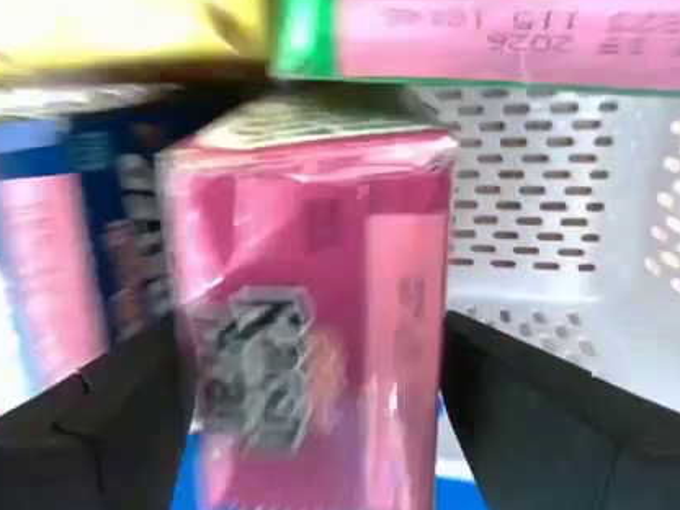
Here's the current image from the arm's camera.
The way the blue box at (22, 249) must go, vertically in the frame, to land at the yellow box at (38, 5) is up.
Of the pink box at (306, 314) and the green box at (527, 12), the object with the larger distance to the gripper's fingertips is the green box.
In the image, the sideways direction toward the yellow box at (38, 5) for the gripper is left.
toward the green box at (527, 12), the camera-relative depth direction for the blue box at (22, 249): closer
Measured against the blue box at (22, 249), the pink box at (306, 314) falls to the right in the image.
